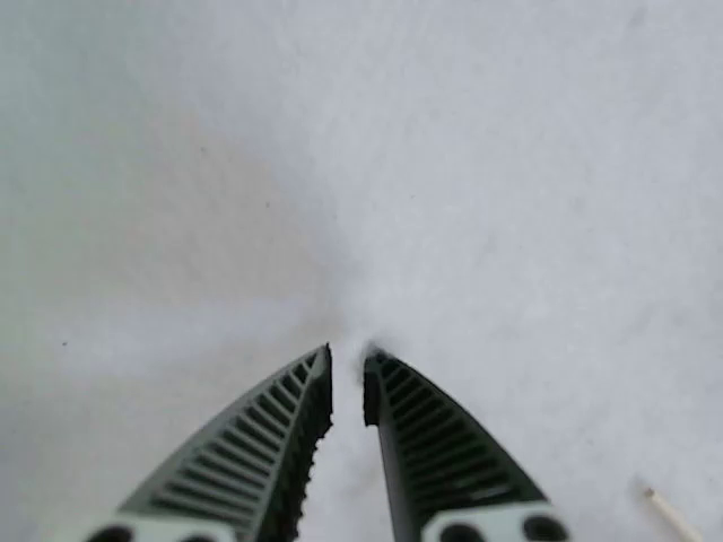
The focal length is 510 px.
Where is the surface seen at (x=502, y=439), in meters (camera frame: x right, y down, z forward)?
(0.040, 0.048, 0.146)

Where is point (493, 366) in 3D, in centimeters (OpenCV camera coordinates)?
(3.6, 2.6, 14.3)

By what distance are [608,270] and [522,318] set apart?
0.03 meters

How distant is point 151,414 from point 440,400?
83mm

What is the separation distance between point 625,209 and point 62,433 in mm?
166

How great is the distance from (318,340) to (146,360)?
47 mm

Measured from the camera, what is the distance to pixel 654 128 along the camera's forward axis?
13.7cm

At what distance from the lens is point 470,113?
5.31 inches

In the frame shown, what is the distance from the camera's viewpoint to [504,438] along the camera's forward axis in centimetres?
14.6

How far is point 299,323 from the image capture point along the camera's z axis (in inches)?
5.51

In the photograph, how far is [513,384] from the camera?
5.65 inches

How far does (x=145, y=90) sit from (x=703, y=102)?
0.483ft

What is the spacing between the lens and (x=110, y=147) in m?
0.13

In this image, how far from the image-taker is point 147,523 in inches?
2.88

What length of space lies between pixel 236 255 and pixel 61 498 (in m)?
0.09

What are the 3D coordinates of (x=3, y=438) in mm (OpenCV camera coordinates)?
(-100, 46, 141)

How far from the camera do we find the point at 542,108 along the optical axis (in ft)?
0.44

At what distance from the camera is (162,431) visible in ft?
0.47
